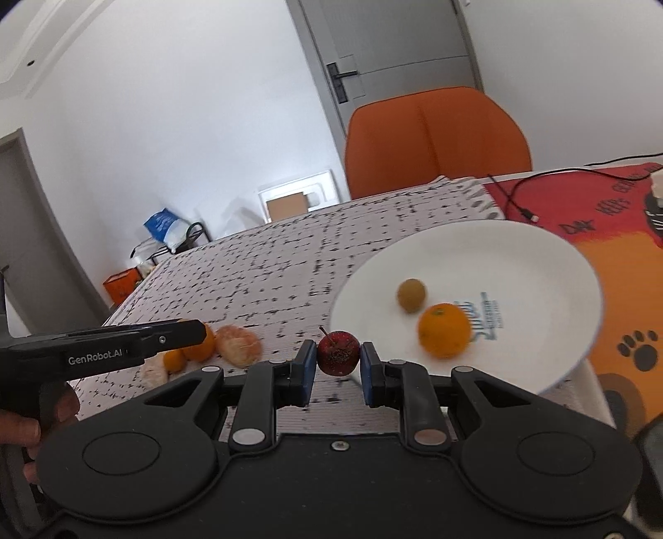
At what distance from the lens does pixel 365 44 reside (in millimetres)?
1286

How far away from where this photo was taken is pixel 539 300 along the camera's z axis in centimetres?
20.5

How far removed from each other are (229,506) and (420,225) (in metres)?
0.39

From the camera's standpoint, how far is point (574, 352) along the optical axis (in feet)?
0.44

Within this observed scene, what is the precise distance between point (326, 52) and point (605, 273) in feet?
5.38

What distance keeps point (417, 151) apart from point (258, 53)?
1.27 m

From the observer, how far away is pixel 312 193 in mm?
1757

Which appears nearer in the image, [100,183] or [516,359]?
[516,359]

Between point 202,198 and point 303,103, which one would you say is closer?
point 303,103

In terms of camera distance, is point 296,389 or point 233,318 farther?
point 233,318

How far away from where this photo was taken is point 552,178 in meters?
0.41

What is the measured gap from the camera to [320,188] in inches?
68.41

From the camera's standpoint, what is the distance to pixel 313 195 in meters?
1.76

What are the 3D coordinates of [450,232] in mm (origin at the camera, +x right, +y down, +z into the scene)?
(106, -40, 285)

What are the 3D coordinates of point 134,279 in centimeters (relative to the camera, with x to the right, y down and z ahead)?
(-161.7, 4.4, 204.8)

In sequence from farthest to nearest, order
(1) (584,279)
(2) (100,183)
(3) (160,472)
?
1. (2) (100,183)
2. (1) (584,279)
3. (3) (160,472)

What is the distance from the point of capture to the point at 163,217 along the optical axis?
5.933ft

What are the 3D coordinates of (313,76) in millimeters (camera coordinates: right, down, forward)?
(-147, -1048, 1397)

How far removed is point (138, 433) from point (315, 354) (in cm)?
8.3

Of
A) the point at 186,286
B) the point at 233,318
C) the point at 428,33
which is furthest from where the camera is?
the point at 428,33

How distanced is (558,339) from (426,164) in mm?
651

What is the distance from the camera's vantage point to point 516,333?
0.20 m

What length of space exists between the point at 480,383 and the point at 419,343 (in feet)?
0.49
